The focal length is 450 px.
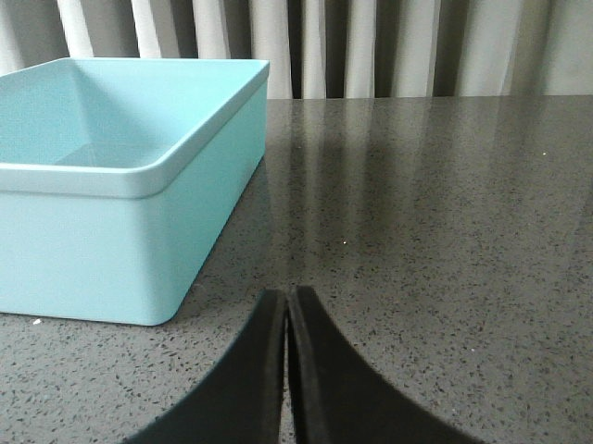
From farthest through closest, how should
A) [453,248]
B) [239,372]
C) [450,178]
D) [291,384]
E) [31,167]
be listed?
1. [450,178]
2. [453,248]
3. [31,167]
4. [291,384]
5. [239,372]

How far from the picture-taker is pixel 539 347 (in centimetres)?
24.8

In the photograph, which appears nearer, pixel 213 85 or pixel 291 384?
pixel 291 384

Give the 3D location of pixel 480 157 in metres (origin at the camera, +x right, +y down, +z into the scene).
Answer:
(0.198, -0.048, 0.494)

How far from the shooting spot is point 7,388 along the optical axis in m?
0.230

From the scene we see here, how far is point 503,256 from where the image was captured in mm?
324

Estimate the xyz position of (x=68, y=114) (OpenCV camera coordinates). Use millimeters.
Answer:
(-256, -98, 513)

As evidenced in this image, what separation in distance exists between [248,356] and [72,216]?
0.577 feet

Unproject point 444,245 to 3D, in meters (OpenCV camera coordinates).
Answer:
(0.110, 0.033, 0.339)

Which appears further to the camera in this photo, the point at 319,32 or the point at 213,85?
the point at 319,32

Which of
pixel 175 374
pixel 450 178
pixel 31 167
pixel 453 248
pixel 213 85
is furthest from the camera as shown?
pixel 213 85

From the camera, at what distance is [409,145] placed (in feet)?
1.753

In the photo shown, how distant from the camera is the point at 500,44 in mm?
692

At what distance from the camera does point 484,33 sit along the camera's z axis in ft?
2.263

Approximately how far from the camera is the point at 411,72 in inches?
28.70

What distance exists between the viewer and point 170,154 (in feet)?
0.754

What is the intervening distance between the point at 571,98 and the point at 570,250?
18.22 inches

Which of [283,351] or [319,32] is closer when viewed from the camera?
[283,351]

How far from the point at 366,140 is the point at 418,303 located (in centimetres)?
30.6

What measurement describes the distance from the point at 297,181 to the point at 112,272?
0.779 feet

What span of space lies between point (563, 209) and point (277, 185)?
0.823 ft

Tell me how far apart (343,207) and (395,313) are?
13.8 cm

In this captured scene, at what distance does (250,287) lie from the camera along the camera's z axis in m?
0.298
